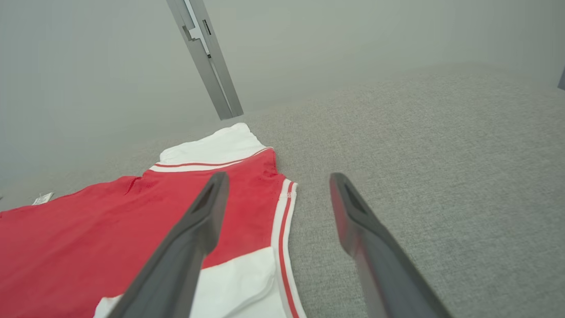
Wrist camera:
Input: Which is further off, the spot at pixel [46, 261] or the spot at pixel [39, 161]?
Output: spot at pixel [39, 161]
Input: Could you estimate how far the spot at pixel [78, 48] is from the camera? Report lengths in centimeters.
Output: 61.6
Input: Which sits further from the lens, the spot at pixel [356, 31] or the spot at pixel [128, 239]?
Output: spot at pixel [356, 31]
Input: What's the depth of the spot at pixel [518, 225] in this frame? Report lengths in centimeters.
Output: 17.4
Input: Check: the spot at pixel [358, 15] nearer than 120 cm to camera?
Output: yes
